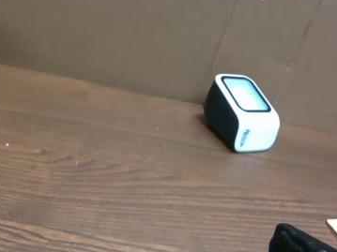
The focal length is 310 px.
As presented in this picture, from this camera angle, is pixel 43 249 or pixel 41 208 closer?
pixel 43 249

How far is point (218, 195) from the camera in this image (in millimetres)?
407

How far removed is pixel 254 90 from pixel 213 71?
0.103 meters

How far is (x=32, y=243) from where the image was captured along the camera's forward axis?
0.857 feet

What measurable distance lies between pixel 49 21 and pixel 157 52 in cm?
21.6

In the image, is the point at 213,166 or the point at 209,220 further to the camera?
the point at 213,166

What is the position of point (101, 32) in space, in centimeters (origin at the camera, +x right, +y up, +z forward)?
(-12.9, 17.9, 57.1)

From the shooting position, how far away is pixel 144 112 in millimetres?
552

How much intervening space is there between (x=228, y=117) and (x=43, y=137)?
0.293 m

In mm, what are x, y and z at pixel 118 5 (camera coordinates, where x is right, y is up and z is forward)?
(-91, 219, 550)

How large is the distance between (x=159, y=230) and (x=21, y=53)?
460 mm

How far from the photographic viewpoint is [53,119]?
17.62 inches

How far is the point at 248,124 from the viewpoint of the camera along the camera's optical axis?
498 mm

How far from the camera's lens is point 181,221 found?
34.4cm

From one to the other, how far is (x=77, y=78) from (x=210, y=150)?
305 mm

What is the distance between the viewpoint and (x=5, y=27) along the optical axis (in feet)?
1.802

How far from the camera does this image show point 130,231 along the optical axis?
1.015 ft

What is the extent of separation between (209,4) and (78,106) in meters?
0.296

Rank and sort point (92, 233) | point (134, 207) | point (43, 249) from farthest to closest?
point (134, 207) > point (92, 233) > point (43, 249)

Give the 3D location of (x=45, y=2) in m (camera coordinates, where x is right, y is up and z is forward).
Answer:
(-0.226, 0.229, 0.535)

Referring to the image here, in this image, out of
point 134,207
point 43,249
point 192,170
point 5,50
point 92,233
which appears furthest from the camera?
point 5,50

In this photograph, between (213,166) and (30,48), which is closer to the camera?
(213,166)

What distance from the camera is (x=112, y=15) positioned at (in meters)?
0.558
